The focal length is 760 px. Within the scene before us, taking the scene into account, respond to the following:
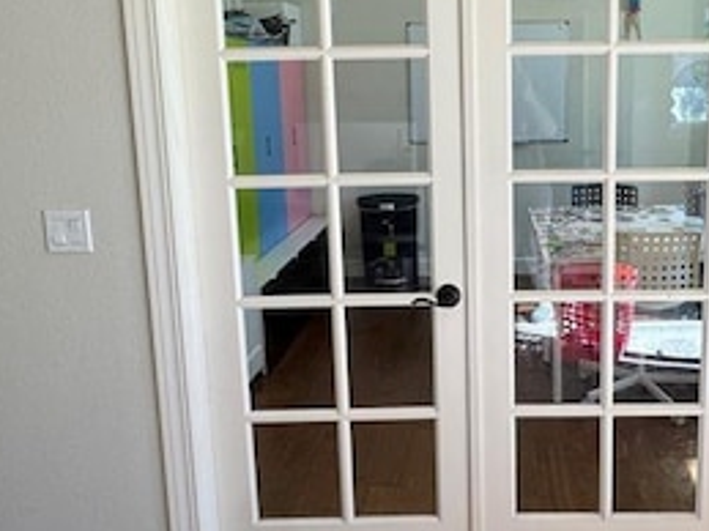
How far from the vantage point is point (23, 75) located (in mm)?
2062

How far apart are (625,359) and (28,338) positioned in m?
1.65

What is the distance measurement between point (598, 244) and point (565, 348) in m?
0.32

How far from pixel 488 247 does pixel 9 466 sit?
1466mm

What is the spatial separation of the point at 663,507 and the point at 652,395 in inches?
13.8

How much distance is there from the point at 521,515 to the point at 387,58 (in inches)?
54.4

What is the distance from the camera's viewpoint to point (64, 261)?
2.19 meters

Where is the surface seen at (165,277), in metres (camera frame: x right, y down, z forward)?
(-0.48, 0.02, 2.14)

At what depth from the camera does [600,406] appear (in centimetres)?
214

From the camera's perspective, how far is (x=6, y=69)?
81.3 inches

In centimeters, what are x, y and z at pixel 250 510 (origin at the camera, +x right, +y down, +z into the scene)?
(-28, 71, 240)

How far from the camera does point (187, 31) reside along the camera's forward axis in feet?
6.72

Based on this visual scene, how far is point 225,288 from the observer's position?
2.23m

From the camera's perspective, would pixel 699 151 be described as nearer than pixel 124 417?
Yes

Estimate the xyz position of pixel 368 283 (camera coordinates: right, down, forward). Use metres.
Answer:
(0.06, 0.04, 2.18)

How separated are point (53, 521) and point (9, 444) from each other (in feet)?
0.83

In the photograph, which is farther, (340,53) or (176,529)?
(176,529)

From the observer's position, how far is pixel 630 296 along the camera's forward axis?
6.69 feet

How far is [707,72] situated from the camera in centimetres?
184

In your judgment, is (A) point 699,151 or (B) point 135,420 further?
(B) point 135,420

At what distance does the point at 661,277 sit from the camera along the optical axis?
2.03 m
